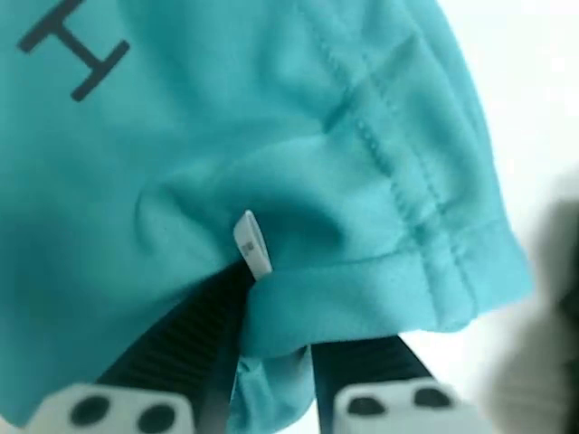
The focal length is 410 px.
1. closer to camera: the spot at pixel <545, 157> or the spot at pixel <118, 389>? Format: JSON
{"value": "spot at pixel <118, 389>"}
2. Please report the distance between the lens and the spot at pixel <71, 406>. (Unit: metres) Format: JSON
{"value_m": 0.070}
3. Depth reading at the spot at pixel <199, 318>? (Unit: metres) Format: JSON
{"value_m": 0.102}
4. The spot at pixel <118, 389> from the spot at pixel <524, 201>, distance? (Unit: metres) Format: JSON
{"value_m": 0.114}
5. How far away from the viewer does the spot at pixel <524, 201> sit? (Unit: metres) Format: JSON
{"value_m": 0.119}
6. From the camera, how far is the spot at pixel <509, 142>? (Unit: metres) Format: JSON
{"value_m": 0.115}
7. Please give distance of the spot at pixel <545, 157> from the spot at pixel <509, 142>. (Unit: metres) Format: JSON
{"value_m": 0.011}
